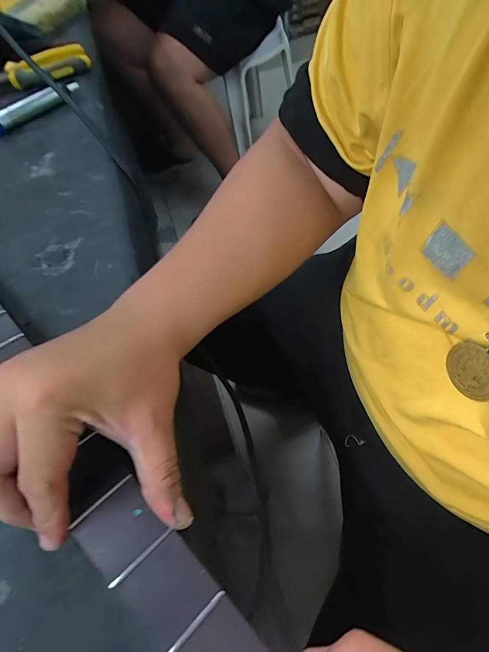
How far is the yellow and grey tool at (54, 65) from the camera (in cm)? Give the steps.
Opposite edges: (7, 77), (88, 54)
Actual span parallel to the image plane ≈ 11.4 cm
Apparent span = √((88 − 7)² + (77 − 54)²) = 84 px
Focal length ≈ 360 px
Depth = focal length × actual span / apparent span = 360 × 11.4 / 84 = 48.9 cm
